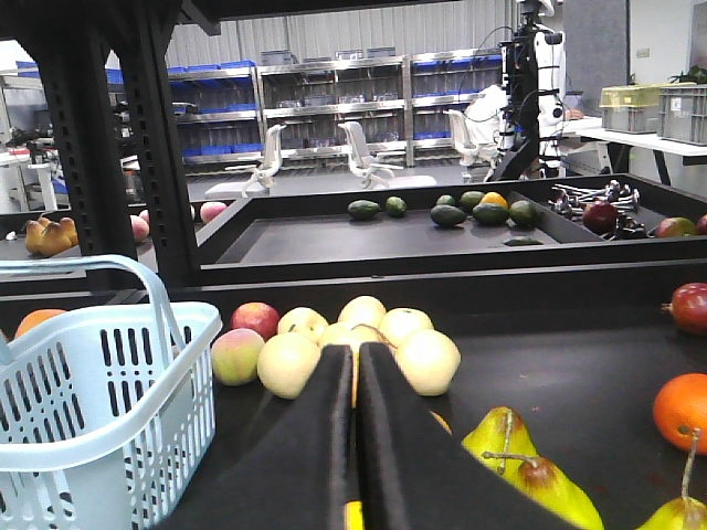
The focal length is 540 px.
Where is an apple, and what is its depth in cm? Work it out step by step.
Location: (236, 348)
Endpoints: (228, 384), (242, 328)
Apparent size = sqrt((242 - 228)^2 + (384 - 328)^2) = 58 px
True size: about 7.5 cm
Depth = focal length * true size / apparent size = 540 * 7.5 / 58 = 69.8 cm
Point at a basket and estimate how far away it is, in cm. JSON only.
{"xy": [106, 400], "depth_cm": 64.3}
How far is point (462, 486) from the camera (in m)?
0.067
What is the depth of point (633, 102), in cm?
264.4
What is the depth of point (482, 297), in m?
0.897
